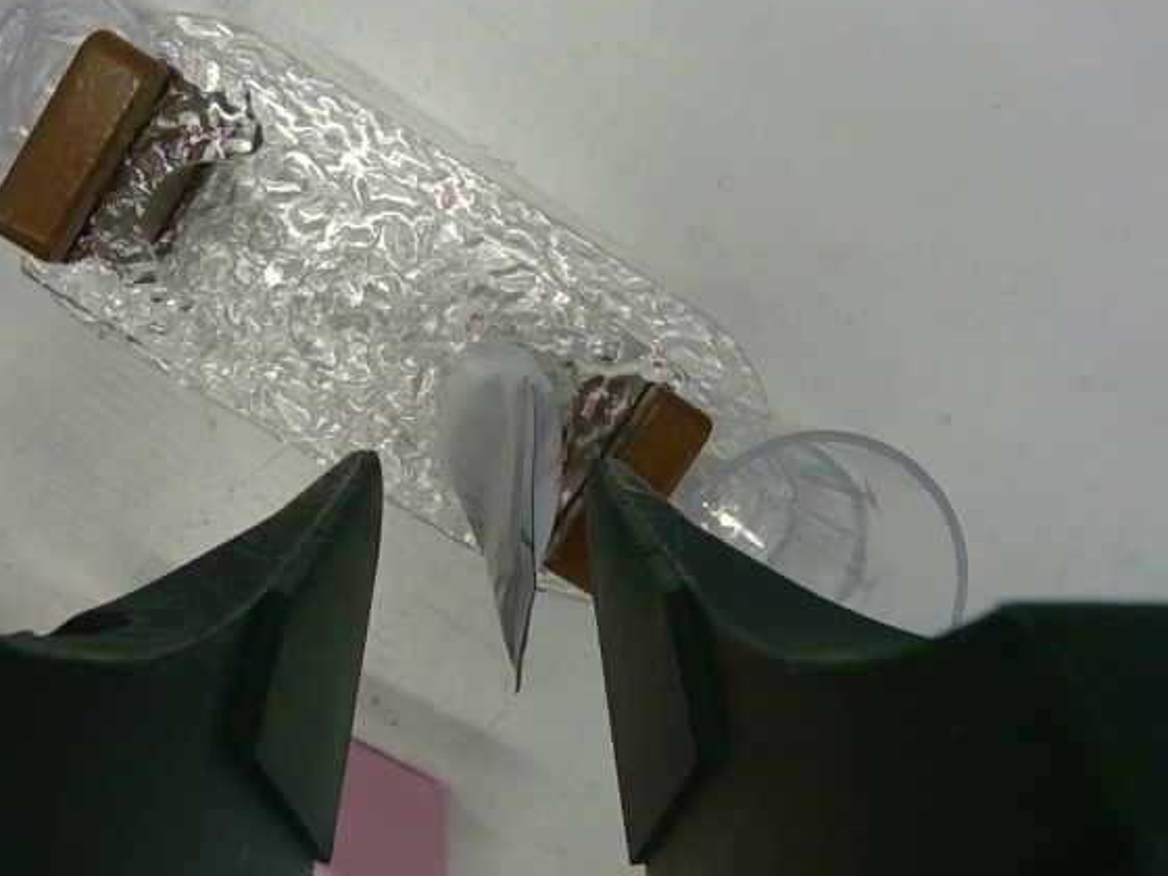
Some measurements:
what length is the brown block at <109, 92>
Measure in cm. Say it as you would aloud. Six centimetres.
camera to the brown block at <109, 92> distance pls
Measure in cm. Say it as you would aloud. Twenty centimetres.
